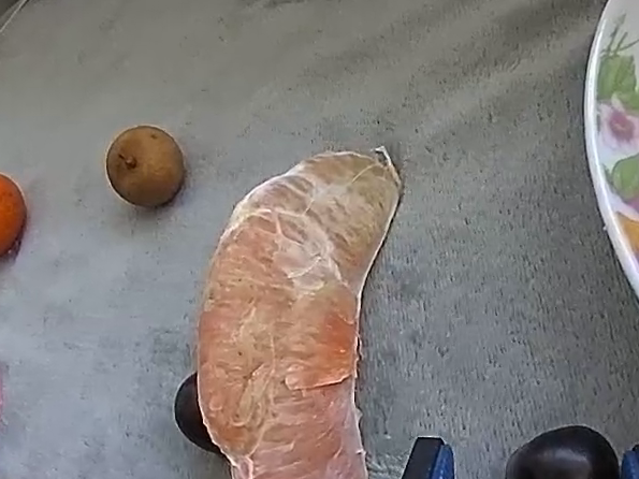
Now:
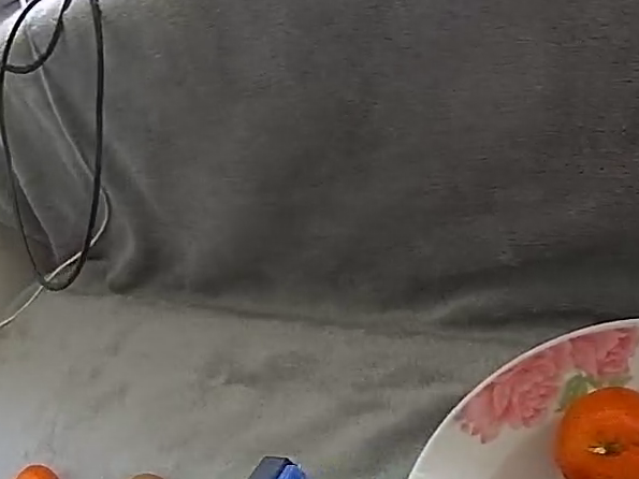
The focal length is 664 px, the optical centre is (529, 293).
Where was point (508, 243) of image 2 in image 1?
out of view
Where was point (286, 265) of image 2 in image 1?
out of view
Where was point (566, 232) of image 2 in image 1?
out of view
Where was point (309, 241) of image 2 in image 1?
out of view
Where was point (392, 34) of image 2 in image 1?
out of view
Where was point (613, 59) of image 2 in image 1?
out of view
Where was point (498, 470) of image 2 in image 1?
out of view
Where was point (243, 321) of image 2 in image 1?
out of view
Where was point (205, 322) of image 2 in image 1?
out of view
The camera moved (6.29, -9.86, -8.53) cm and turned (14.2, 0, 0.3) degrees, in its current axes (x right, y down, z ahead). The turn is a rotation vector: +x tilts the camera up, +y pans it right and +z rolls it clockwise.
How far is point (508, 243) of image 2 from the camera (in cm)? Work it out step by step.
Match in image 1: out of view, so can't triangulate
Estimated depth ~ 28.7 cm
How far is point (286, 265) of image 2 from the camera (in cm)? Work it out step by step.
Match in image 1: out of view, so can't triangulate
Estimated depth ~ 35.8 cm
